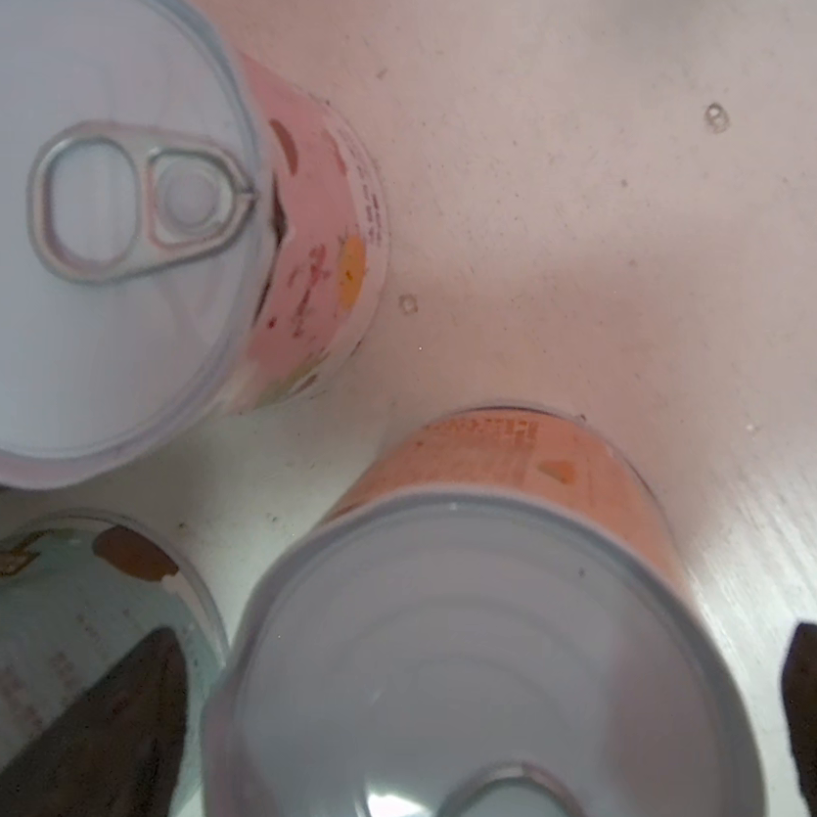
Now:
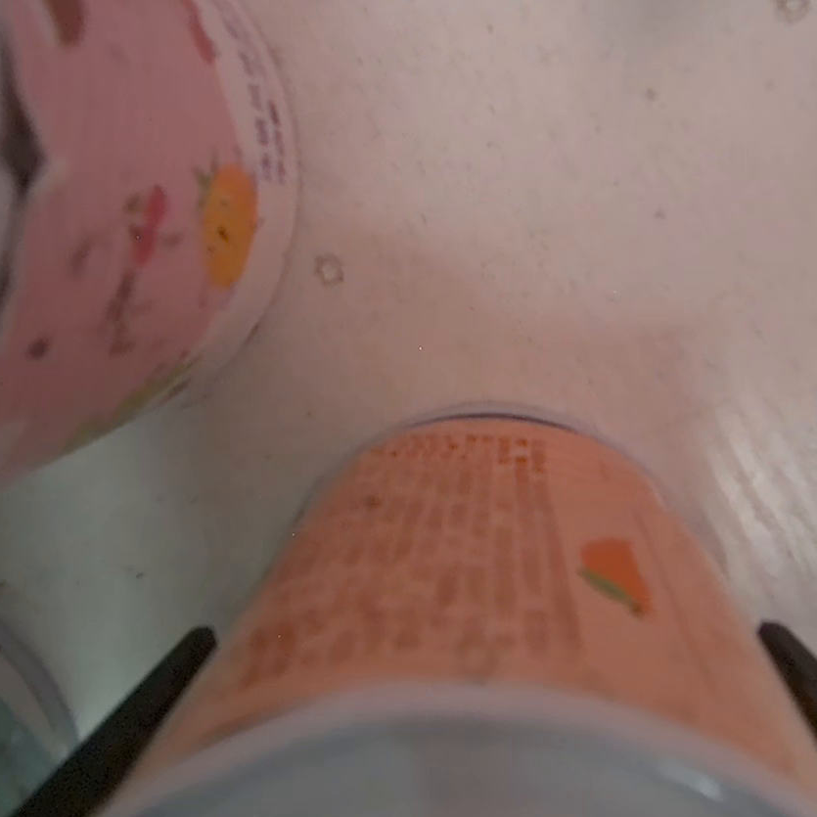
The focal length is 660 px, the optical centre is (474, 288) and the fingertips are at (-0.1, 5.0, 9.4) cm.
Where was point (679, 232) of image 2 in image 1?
[646, 275]
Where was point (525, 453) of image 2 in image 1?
[524, 428]
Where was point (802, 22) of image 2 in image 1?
[725, 133]
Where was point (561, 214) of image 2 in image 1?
[564, 264]
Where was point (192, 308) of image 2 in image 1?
[330, 318]
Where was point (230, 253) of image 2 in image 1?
[351, 287]
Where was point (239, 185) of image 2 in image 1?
[357, 246]
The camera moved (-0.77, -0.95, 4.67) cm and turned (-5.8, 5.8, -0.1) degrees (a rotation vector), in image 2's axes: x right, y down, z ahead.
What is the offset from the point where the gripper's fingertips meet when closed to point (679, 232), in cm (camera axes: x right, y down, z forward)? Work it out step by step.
In image 1: (646, 275)
Lens distortion: small
With the camera's turn undone = (646, 275) rotated by (5.8, -5.8, 0.1) degrees = (577, 209)
Disparity in x = 577 - 679 = -102 px
Pixels from centre = 577 - 474 = 103 px
Depth = (focal length * move right - pixels from centre * move ahead) / disparity = (660 * (-0.77) - 103 * 4.67) / (-102) = (-508.2 - 481.01) / (-102) = -989.21 / (-102) = 9.7 cm
Right of the camera = (x - centre x) * depth / focal length = (679 - 474) * 9.7 / 660 = 3.0 cm
Down from the camera = (y - centre y) * depth / focal length = (232 - 288) * 9.7 / 660 = -0.8 cm
Offset = (right, down, depth) - fingertips = (3.0, -0.8, 9.7) - (-0.1, 5.0, 9.4) = (3.1, -5.8, 0.3) cm
Between the fingers? no
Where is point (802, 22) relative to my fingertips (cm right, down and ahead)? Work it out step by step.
In image 1: (725, 133)
Lens distortion: small
With the camera's turn undone = (725, 133) rotated by (5.8, -5.8, 0.1) degrees = (657, 67)
Disparity in x = 657 - 802 = -145 px
Pixels from centre = 657 - 474 = 183 px
Depth = (focal length * move right - pixels from centre * move ahead) / disparity = (660 * (-0.77) - 183 * 4.67) / (-145) = (-508.2 - 854.61) / (-145) = -1362.81 / (-145) = 9.4 cm
Right of the camera ~ 4.7 cm
Down from the camera ~ -3.5 cm
Offset = (right, down, depth) - fingertips = (4.7, -3.5, 9.4) - (-0.1, 5.0, 9.4) = (4.8, -8.5, 0.0) cm
Between the fingers? no
